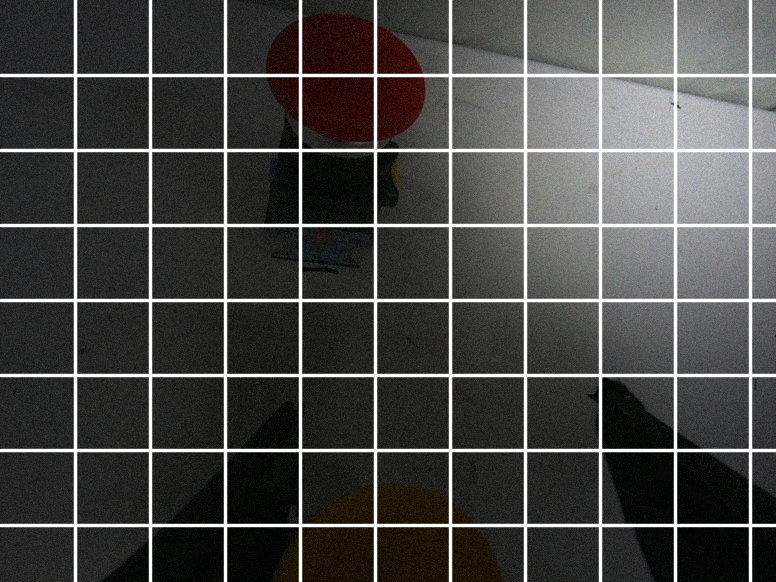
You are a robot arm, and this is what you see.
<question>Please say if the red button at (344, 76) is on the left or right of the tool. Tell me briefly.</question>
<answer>Left, judging by the image.</answer>
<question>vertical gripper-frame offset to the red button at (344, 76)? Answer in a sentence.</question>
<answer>Offset is 5.8 cm up.</answer>
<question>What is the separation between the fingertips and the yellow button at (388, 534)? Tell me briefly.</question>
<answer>3.1 cm in a straight line.</answer>
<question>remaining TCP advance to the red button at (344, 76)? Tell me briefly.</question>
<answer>Approx. 4.8 cm.</answer>
